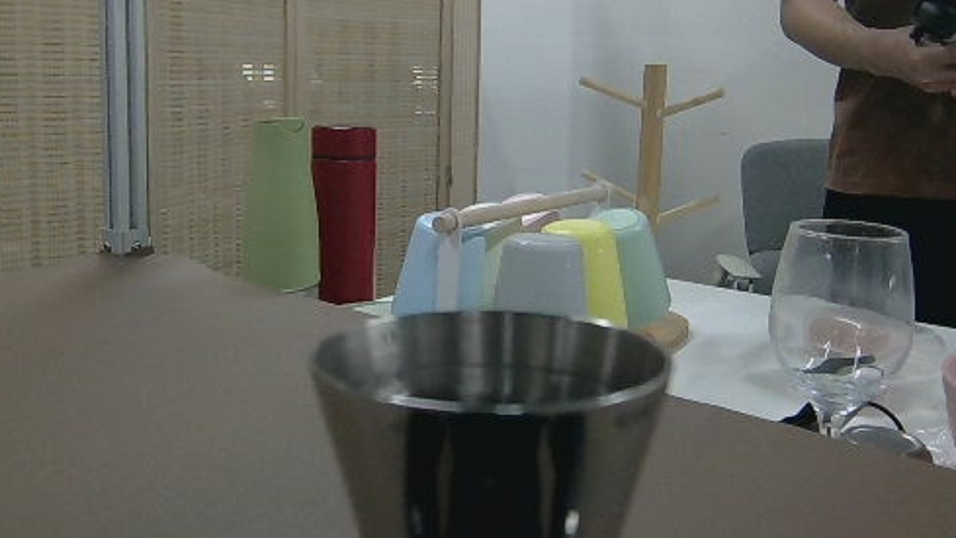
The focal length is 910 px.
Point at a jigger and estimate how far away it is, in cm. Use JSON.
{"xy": [489, 433], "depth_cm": 10.8}
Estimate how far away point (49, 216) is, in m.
1.33
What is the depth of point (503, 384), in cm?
14.3
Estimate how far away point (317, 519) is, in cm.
36.5
